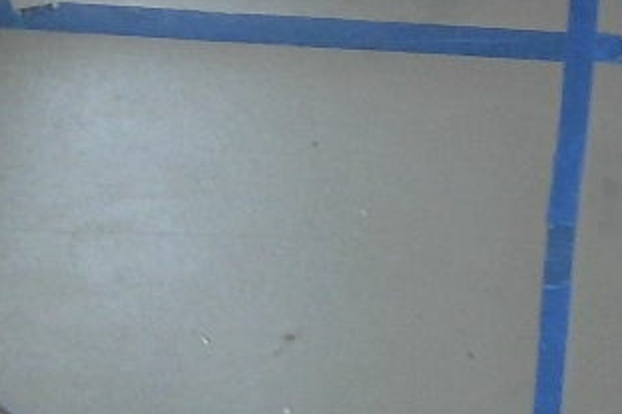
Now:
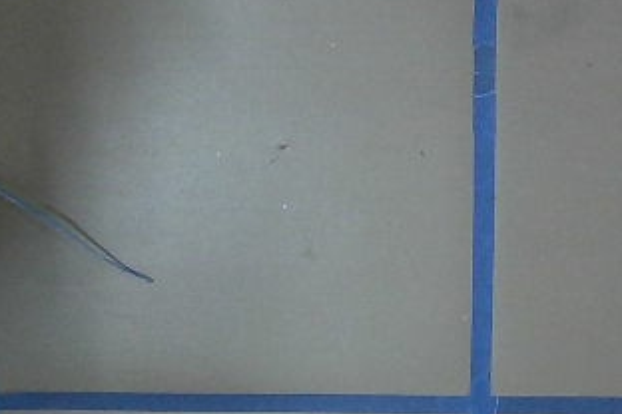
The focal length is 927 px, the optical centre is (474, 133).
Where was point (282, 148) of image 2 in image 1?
[289, 339]
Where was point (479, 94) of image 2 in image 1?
[551, 286]
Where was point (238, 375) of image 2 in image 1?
out of view
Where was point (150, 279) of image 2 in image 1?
out of view
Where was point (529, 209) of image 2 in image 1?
out of view
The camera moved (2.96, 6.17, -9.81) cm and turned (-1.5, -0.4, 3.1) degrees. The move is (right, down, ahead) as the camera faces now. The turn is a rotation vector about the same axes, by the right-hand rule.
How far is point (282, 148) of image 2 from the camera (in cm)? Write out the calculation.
Match in image 1: (289, 339)
Lens distortion: small
With the camera's turn undone = (289, 339) rotated by (1.5, 0.4, -3.1) degrees = (307, 323)
Disparity in y = 323 − 148 = 175 px
Pixels from centre = 323 − 133 = 190 px
Depth = (focal length × move down − pixels from centre × move ahead) ÷ disparity = (927 × 6.17 − 190 × (-9.81)) ÷ 175 = (5719.59 − (-1863.9)) ÷ 175 = 7583.49 ÷ 175 = 43.3 cm
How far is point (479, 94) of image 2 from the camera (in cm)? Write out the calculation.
Match in image 1: (551, 286)
Lens distortion: small
With the camera's turn undone = (551, 286) rotated by (1.5, 0.4, -3.1) degrees = (565, 257)
Disparity in y = 257 − 94 = 163 px
Pixels from centre = 257 − 133 = 124 px
Depth = (focal length × move down − pixels from centre × move ahead) ÷ disparity = (927 × 6.17 − 124 × (-9.81)) ÷ 163 = (5719.59 − (-1216.44)) ÷ 163 = 6936.03 ÷ 163 = 42.6 cm
